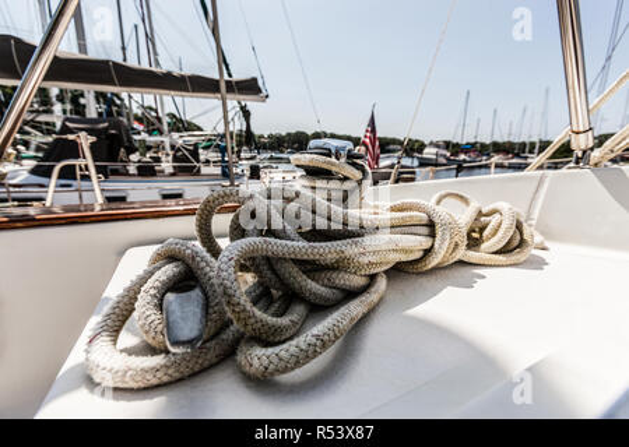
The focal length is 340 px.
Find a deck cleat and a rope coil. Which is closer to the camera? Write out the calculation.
Deck cleat: at (185, 317), depth ≈ 25.4 cm
Rope coil: at (295, 271), depth ≈ 30.2 cm
Compare the depths: 25.4 < 30.2
Closer to the camera: deck cleat
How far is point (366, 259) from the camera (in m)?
0.322
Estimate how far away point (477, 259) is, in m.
0.379
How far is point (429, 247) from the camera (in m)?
0.355
